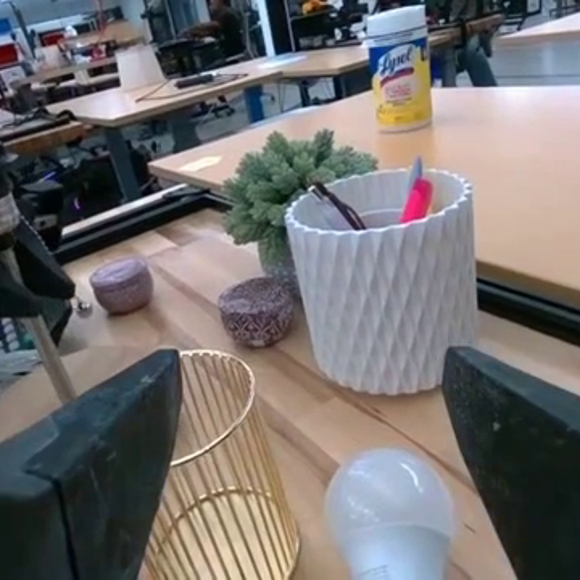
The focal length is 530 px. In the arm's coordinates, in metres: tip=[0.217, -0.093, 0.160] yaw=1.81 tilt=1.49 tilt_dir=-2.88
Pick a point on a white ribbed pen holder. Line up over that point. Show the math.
White ribbed pen holder: pixel (381, 282)
Where the gripper would land: below the image
Gap right in the image: about 0.037 m
Gap up in the image: about 0.185 m
Image right, in the arm's axes = (cos(yaw), sin(yaw)) = (cos(1.81), sin(1.81)) = (-0.237, 0.972)
Image up, in the arm's axes = (-sin(yaw), cos(yaw)) = (-0.972, -0.237)
Move = gap right * image right + gap up * image up = 0.037 * (-0.237, 0.972) + 0.185 * (-0.972, -0.237) = (-0.189, -0.008) m
Goal = tip + move = (0.217, -0.093) + (-0.189, -0.008) = (0.028, -0.101) m
Length of the move = sqrt((-0.189)^2 + (-0.008)^2) = 0.189 m
Already lined up (within 0.02 m)? 0.189 >= 0.02, so no
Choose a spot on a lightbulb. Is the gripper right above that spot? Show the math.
Lightbulb: pixel (390, 514)
Where the gripper would land: below the image
Gap right in the image: about 0.012 m
Gap up in the image: about 0.068 m
Image right, in the arm's axes = (cos(yaw), sin(yaw)) = (cos(1.81), sin(1.81)) = (-0.237, 0.972)
Image up, in the arm's axes = (-sin(yaw), cos(yaw)) = (-0.972, -0.237)
Move = gap right * image right + gap up * image up = 0.012 * (-0.237, 0.972) + 0.068 * (-0.972, -0.237) = (-0.069, -0.004) m
Goal = tip + move = (0.217, -0.093) + (-0.069, -0.004) = (0.148, -0.097) m
Length of the move = sqrt((-0.069)^2 + (-0.004)^2) = 0.069 m
Lined up (within 0.02 m)? 0.069 >= 0.02, so no
